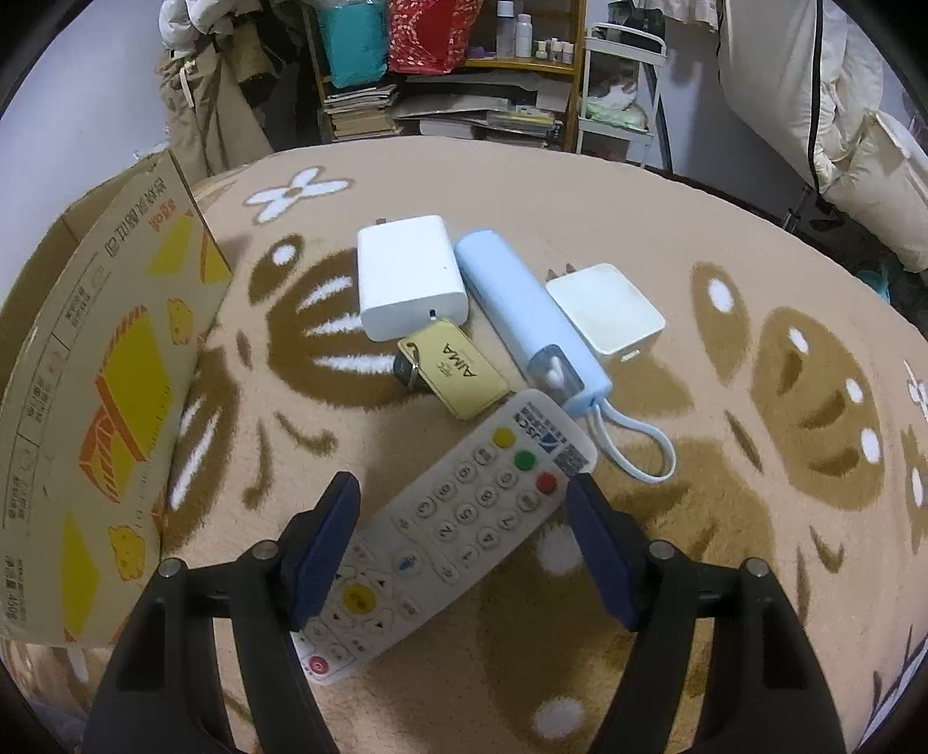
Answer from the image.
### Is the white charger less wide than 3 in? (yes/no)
Yes.

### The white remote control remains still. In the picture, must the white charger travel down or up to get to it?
Down.

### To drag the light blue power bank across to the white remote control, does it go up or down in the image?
Down.

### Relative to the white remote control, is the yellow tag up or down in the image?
Up.

